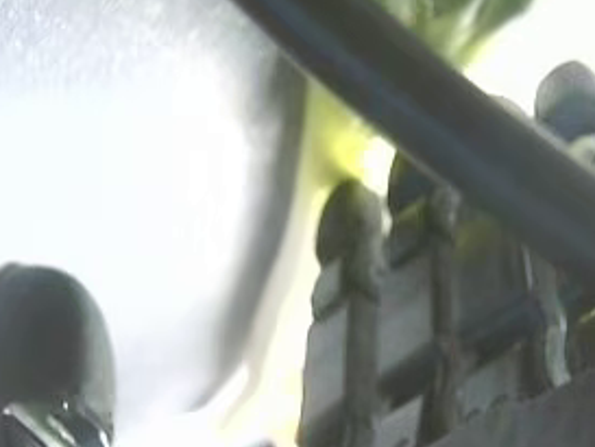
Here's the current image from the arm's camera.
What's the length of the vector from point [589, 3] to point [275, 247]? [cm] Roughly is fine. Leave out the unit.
13

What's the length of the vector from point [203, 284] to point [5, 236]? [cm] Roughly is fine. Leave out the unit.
9

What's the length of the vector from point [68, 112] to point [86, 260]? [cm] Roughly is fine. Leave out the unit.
7

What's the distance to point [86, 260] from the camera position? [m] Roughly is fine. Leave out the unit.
0.21

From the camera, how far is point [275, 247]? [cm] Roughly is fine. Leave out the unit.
26

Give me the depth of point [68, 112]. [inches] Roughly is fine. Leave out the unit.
6

